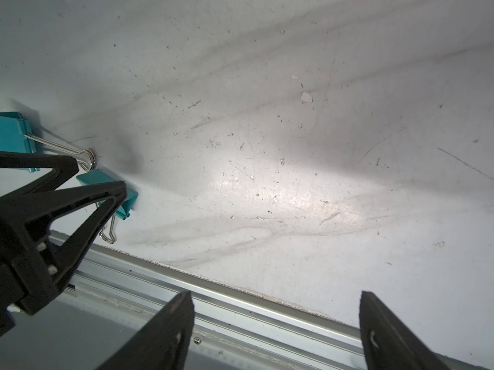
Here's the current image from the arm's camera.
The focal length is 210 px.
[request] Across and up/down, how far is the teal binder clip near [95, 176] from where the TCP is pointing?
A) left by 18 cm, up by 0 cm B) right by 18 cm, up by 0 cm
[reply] A)
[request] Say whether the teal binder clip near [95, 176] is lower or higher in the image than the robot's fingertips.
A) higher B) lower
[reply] A)
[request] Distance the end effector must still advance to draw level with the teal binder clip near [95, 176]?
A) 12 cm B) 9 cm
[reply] A)
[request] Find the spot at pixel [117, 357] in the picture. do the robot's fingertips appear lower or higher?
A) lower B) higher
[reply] B)
